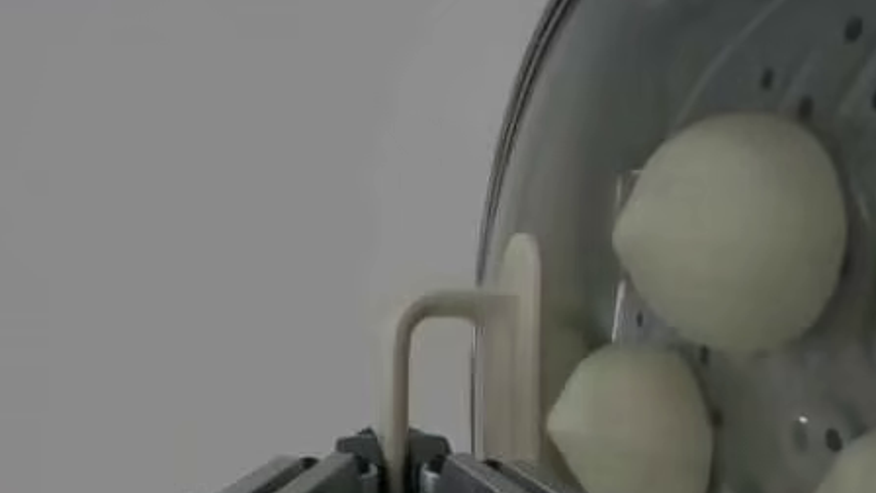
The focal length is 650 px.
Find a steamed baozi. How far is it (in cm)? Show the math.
Location: (728, 229)
Edges: (684, 337), (791, 122)
Size in the image = √((791 − 684)² + (337 − 122)²) = 240 px
Real size ≈ 7.7 cm
Depth = focal length × real size ÷ size in the image = 650 × 7.7 ÷ 240 = 20.9 cm
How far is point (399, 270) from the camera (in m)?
0.523
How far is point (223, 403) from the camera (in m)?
0.521
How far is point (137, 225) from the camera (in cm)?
51.1
